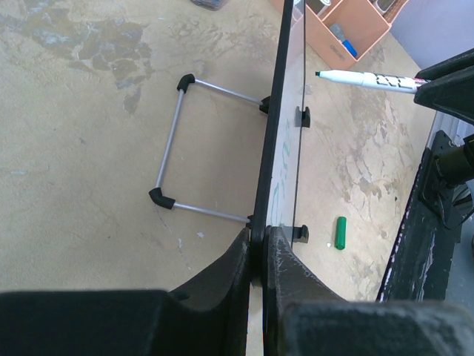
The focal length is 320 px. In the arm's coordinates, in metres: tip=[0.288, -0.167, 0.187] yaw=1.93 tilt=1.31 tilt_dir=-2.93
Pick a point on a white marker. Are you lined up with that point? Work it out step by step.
White marker: pixel (390, 83)
Going straight down, the gripper lands at: (174, 281)
Gap right in the picture ~ 0.080 m
Gap up in the picture ~ 0.110 m
Picture right, in the arm's axes = (cos(yaw), sin(yaw)) = (cos(1.93), sin(1.93)) = (-0.352, 0.936)
Picture up, in the arm's axes = (-sin(yaw), cos(yaw)) = (-0.936, -0.352)
Move = gap right * picture right + gap up * picture up = 0.080 * (-0.352, 0.936) + 0.110 * (-0.936, -0.352) = (-0.131, 0.036) m
New position = tip + move = (0.288, -0.167) + (-0.131, 0.036) = (0.157, -0.131) m
Distance to move = sqrt((-0.131)**2 + 0.036**2) = 0.136 m
Lined up (within 0.02 m)? 0.136 >= 0.02, so no
